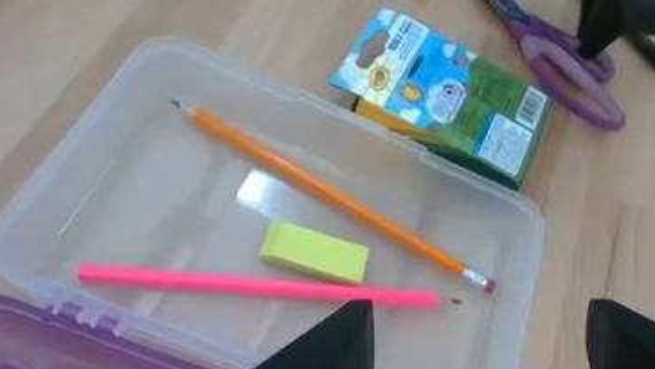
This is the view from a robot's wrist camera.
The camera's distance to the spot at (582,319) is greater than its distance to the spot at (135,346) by 68 millimeters.
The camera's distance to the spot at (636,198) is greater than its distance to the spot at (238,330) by 84 millimeters.
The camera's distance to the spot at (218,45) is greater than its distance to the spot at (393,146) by 51 millimeters.
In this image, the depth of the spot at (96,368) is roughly 248 millimeters.
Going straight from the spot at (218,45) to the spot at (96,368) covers 181 millimeters.
